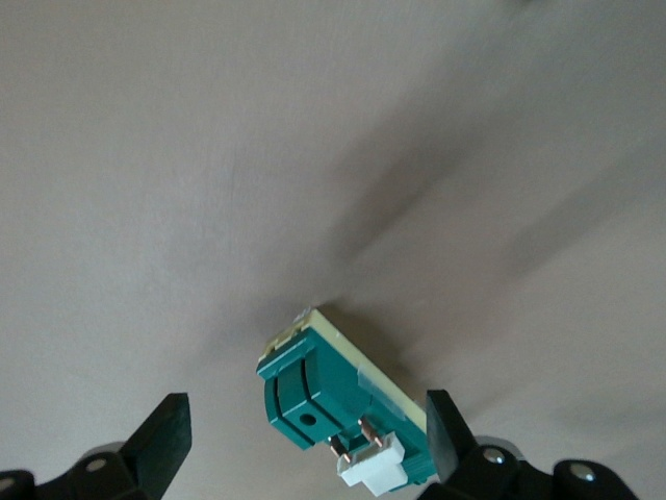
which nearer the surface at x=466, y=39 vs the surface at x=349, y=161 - the surface at x=466, y=39
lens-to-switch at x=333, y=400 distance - 20 cm
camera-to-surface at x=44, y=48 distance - 19 cm
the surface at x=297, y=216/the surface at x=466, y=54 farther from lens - the surface at x=297, y=216
